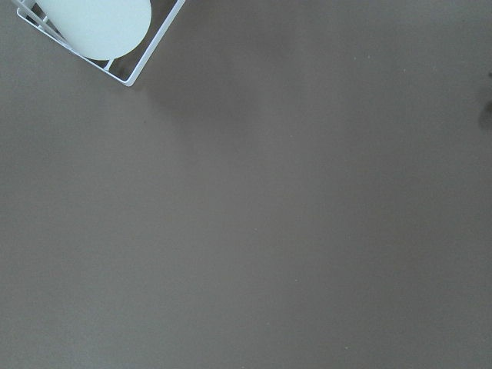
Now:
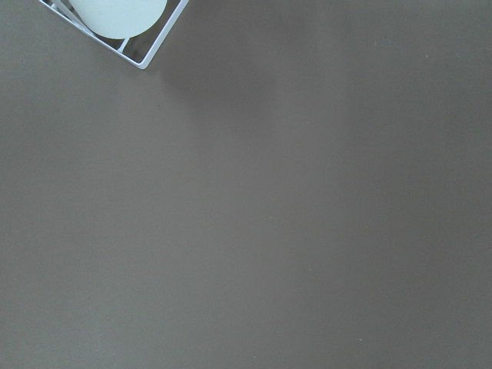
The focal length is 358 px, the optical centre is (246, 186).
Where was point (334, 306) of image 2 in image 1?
[320, 315]
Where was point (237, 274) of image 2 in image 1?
[225, 286]
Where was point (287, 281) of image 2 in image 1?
[273, 292]
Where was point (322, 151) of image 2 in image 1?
[305, 164]
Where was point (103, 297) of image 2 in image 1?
[92, 312]
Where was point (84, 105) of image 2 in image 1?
[72, 122]
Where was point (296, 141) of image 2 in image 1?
[280, 155]
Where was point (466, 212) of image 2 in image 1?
[446, 221]
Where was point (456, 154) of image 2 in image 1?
[435, 164]
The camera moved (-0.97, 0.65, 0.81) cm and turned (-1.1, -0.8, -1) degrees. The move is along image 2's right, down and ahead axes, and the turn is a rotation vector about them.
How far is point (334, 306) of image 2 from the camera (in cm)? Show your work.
In image 1: (320, 315)
Lens distortion: small
Corrected for the turn = (320, 315) rotated by (1.1, 0.8, 1) degrees = (323, 309)
Shift in x = 323 - 334 = -11 px
Pixels from centre = 323 - 246 = 77 px
Depth = (focal length × move right - pixels from centre × move ahead) / shift = (358 × (-0.97) - 77 × 0.81) / (-11) = (-347.26 - 62.37) / (-11) = -409.63 / (-11) = 37.2 cm
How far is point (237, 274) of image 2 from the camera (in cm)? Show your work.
In image 1: (225, 286)
Lens distortion: small
Corrected for the turn = (225, 286) rotated by (1.1, 0.8, 1) degrees = (228, 278)
Shift in x = 228 - 237 = -9 px, too small to triangulate
Depth by eye ≈ 37.3 cm
